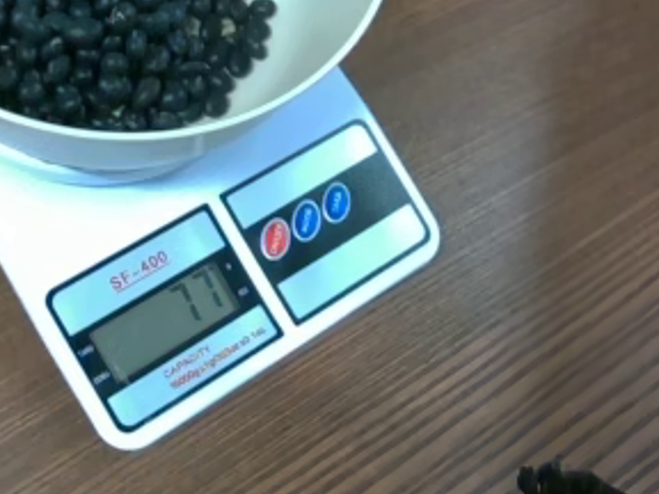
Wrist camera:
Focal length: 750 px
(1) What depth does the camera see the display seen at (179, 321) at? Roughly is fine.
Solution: about 257 mm
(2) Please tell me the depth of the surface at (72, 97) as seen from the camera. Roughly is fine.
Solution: about 231 mm
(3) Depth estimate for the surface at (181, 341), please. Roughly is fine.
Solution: about 256 mm
